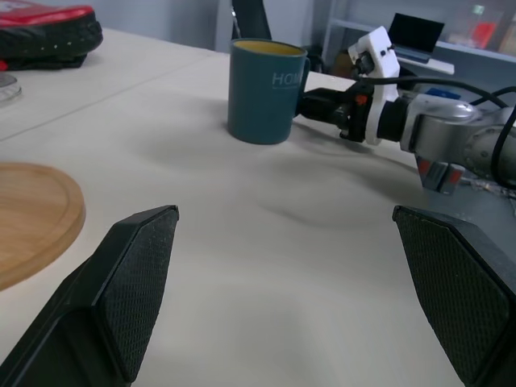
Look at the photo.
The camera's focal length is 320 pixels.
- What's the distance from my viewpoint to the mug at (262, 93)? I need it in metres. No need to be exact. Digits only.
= 0.32
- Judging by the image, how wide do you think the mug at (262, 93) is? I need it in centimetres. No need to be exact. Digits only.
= 8
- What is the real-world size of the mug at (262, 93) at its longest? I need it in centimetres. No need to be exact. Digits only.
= 12
